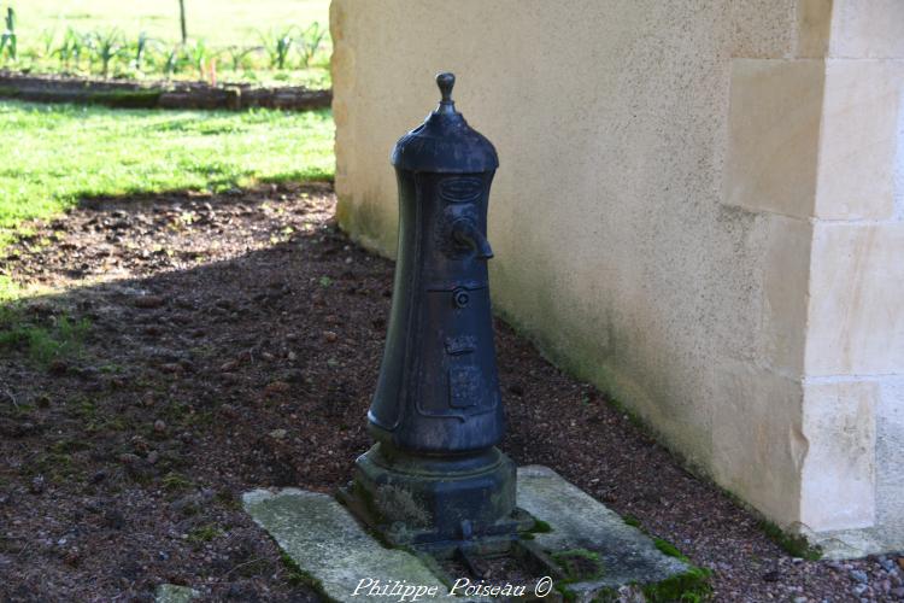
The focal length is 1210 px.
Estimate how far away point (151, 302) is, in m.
5.938
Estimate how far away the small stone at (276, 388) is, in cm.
493.0
